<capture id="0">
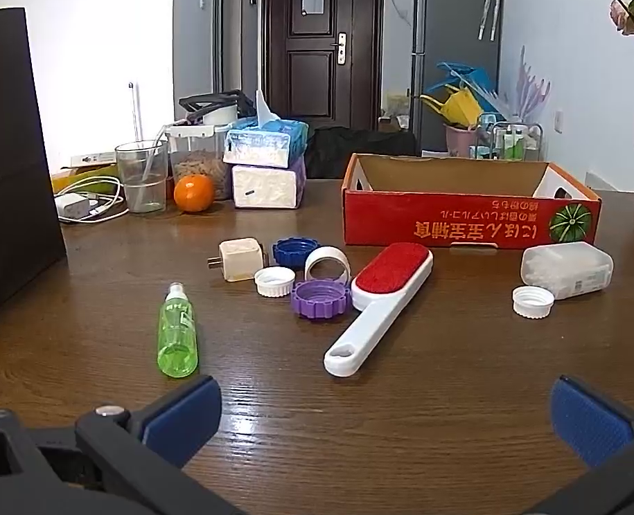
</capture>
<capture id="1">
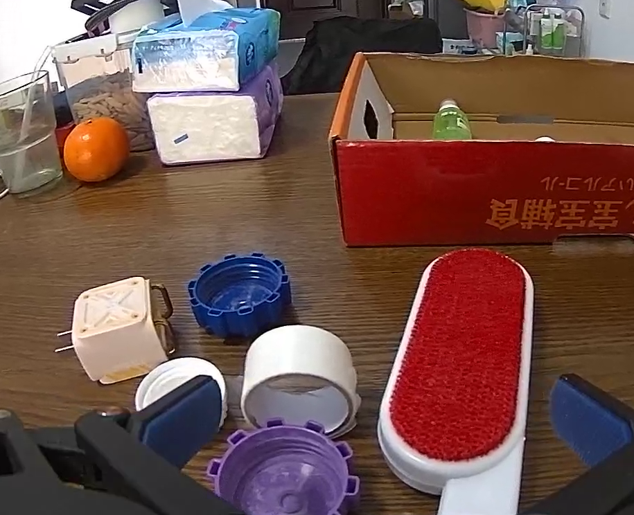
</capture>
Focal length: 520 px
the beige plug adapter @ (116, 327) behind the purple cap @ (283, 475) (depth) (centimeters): 6
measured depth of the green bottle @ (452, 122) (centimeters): 41
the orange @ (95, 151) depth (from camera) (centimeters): 44
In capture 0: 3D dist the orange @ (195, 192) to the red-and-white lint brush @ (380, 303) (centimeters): 42
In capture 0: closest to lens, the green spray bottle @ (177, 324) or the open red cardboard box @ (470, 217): green spray bottle
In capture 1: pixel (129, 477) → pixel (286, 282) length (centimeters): 20
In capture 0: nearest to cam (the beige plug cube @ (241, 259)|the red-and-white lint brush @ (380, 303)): red-and-white lint brush
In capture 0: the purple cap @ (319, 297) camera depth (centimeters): 50
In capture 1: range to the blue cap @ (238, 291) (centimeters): 29
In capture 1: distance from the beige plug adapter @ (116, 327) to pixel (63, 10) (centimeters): 293
